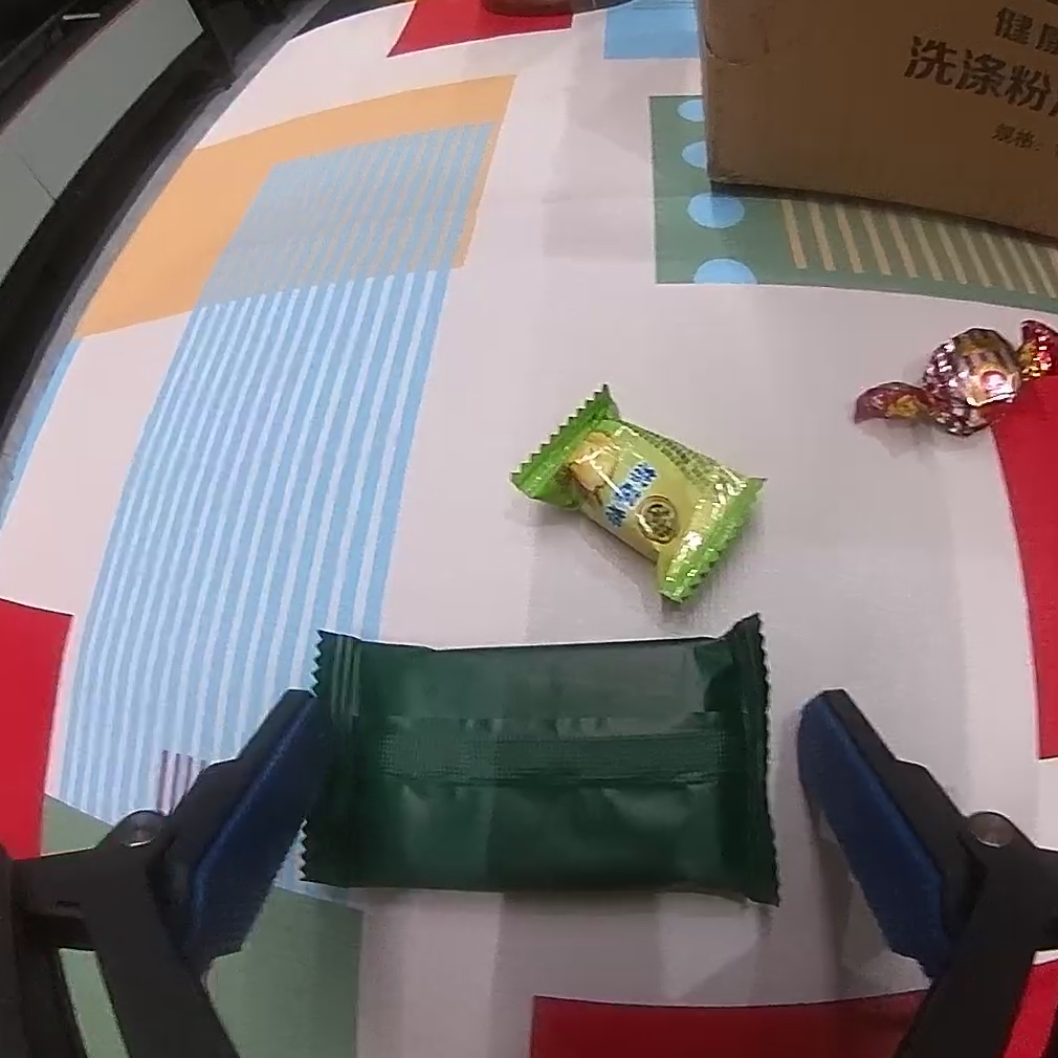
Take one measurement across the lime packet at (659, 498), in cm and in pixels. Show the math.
Actual size ≈ 4.3 cm
Edges: (565, 427), (727, 550)
Size in the image = sqrt((727 - 565)^2 + (550 - 427)^2) = 203 px
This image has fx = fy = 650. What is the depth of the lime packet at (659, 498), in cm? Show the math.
Distance = focal length * actual size / size in the image = 650 * 4.3 / 203 = 13.8 cm
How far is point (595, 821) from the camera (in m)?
0.106
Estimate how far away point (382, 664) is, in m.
0.125
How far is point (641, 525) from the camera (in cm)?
12.5
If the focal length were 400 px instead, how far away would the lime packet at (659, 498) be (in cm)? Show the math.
Distance = focal length * actual size / size in the image = 400 * 4.3 / 203 = 8.5 cm
